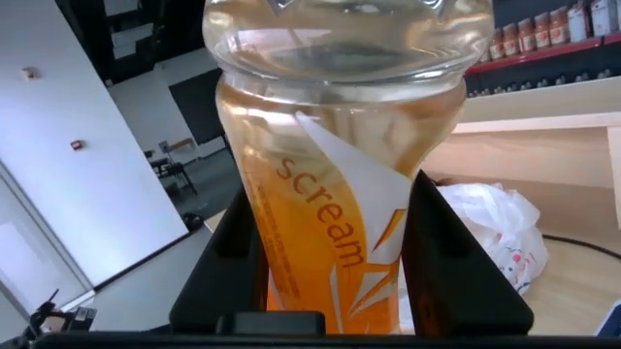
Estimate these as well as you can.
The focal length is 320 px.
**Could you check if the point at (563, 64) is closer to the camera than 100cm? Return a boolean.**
false

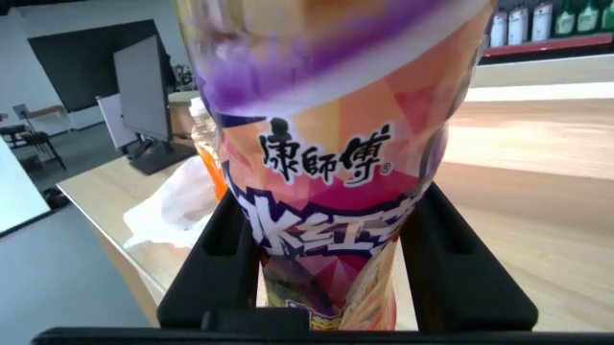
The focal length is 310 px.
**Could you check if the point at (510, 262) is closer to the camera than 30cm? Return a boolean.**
false

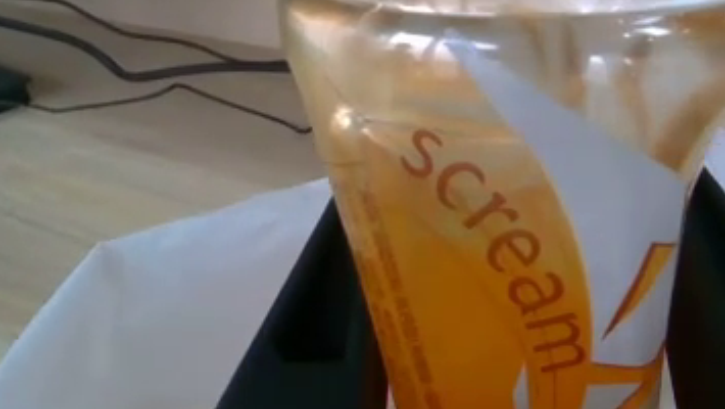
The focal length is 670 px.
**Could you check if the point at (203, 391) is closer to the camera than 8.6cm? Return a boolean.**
false

